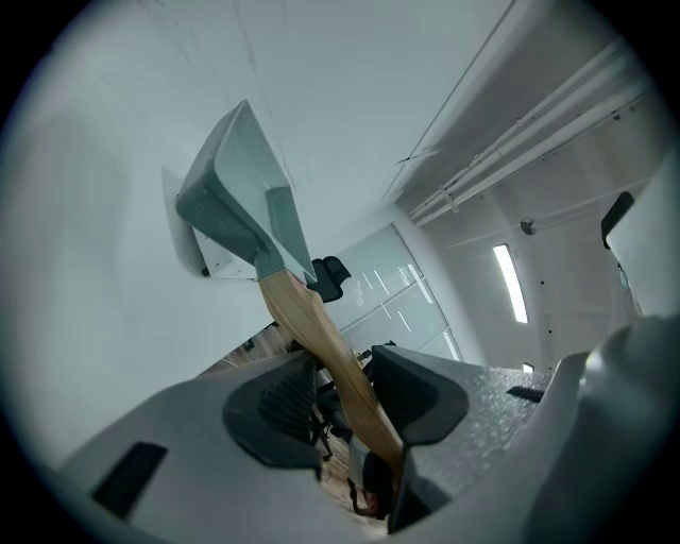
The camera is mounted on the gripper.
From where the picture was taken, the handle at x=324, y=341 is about 91 millimetres away.
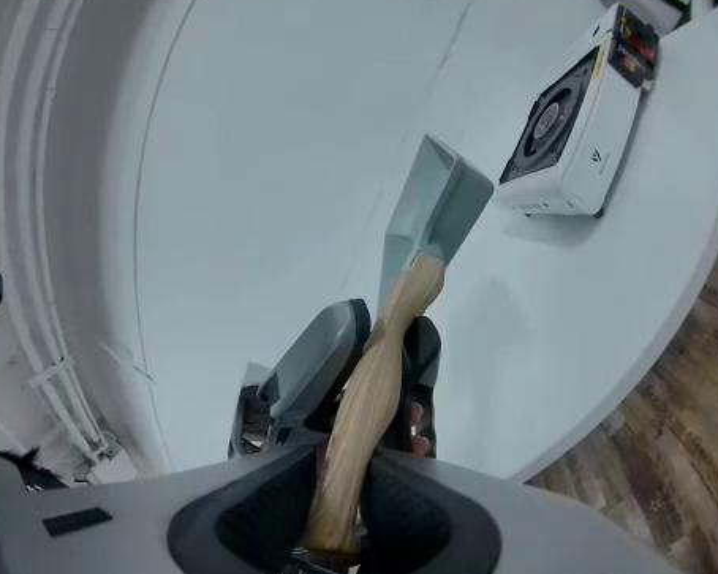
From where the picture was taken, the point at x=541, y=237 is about 370 millimetres away.
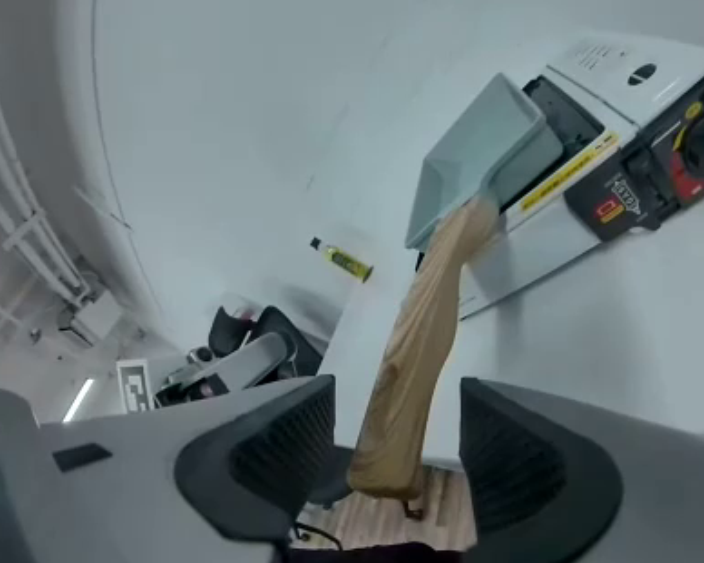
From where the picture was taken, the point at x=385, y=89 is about 513 millimetres away.
